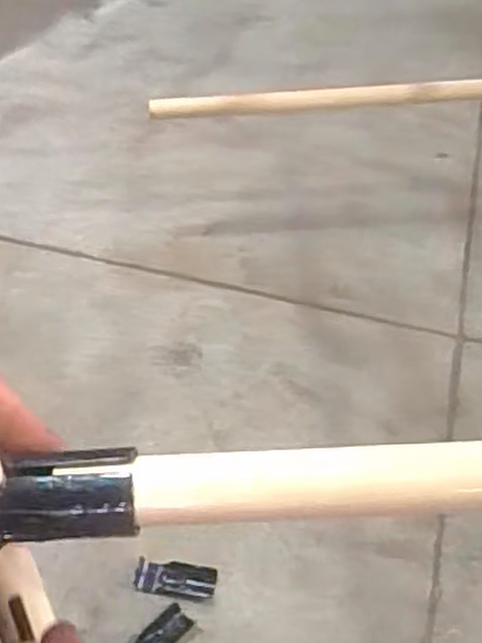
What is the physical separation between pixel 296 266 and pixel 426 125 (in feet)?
1.743

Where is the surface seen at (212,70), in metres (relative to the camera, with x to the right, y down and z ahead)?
(-0.059, -0.523, 1.632)

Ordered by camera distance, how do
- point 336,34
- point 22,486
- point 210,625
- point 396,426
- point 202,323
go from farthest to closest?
point 336,34, point 202,323, point 396,426, point 210,625, point 22,486

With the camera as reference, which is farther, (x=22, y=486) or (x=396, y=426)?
(x=396, y=426)

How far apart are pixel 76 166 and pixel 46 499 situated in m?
1.118

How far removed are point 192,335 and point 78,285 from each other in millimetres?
183

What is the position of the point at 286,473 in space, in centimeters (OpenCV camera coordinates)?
(1.8, 5.9, 30.8)

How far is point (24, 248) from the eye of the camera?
3.883ft

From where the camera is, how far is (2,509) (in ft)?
0.971

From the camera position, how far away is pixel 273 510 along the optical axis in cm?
30.6

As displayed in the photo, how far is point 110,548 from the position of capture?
0.814m

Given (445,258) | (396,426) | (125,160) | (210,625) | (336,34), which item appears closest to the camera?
(210,625)

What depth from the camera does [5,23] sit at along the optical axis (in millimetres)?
1770

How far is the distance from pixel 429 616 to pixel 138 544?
305 millimetres

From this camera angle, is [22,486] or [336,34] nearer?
[22,486]

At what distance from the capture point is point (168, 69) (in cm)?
163.8

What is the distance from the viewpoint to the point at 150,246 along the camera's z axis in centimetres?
120.0

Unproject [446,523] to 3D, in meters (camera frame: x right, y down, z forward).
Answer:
(0.227, 0.224, 0.881)

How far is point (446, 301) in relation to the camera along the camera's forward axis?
117.1 centimetres

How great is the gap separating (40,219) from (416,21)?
1.121m

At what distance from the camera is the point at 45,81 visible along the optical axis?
157.0 centimetres

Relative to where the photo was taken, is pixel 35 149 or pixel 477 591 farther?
pixel 35 149

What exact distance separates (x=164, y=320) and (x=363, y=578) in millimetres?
437
